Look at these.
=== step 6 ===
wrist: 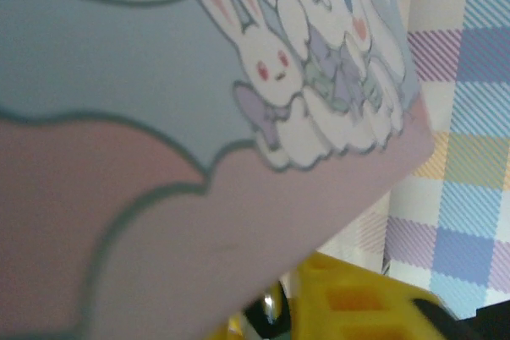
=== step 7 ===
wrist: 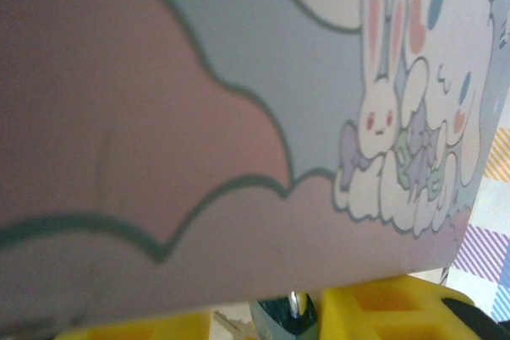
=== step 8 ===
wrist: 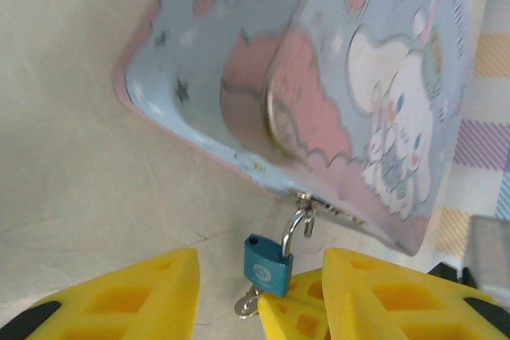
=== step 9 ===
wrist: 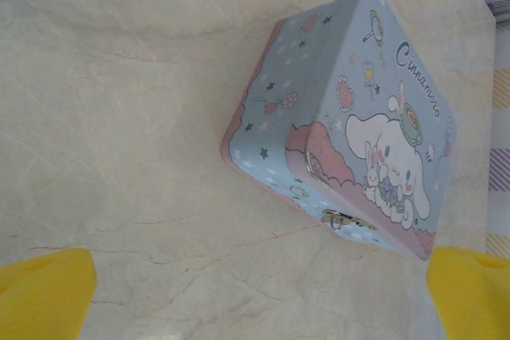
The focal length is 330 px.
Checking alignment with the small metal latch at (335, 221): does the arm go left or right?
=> right
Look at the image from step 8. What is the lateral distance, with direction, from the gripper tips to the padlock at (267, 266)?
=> right 0.4cm
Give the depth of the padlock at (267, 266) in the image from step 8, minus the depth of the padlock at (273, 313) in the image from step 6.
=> 7.4cm
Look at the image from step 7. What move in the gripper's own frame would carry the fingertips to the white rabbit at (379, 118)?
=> right 2.3cm / up 4.7cm / back 0.7cm
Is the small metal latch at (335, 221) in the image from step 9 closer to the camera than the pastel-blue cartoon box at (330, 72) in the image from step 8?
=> no
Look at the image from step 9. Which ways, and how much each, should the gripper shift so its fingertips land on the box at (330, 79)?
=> right 3.7cm / up 2.5cm / forward 9.9cm
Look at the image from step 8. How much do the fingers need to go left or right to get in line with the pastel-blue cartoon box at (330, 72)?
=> right 1.8cm
